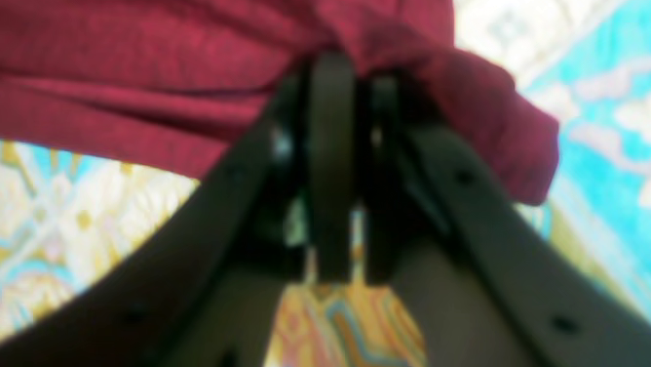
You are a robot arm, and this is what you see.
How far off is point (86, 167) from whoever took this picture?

Somewhere near 9.1 inches.

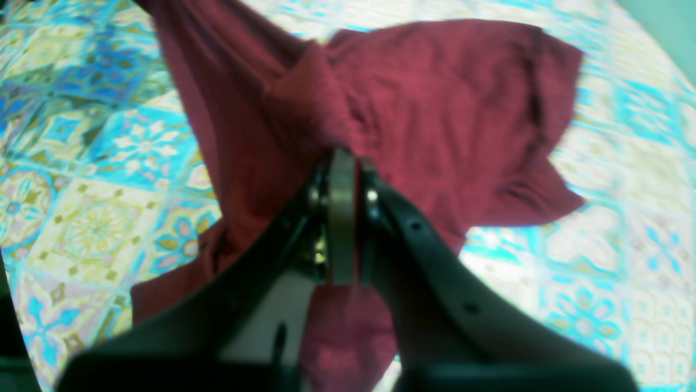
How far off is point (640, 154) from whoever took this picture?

Somewhere near 13.3 inches.

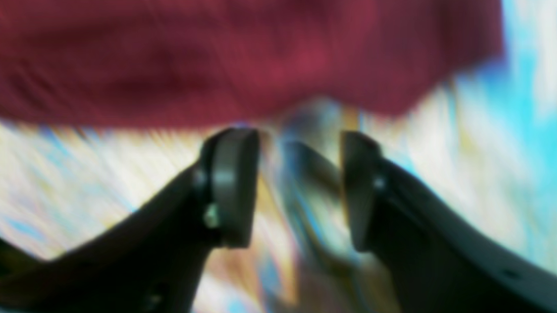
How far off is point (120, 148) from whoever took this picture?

Somewhere near 7.6 inches.

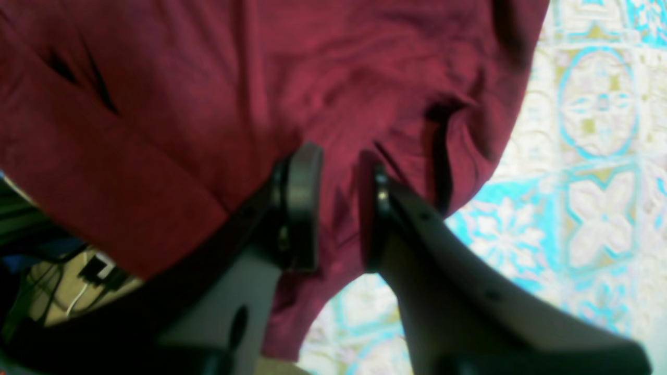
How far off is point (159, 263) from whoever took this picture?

Somewhere near 5.8 inches.

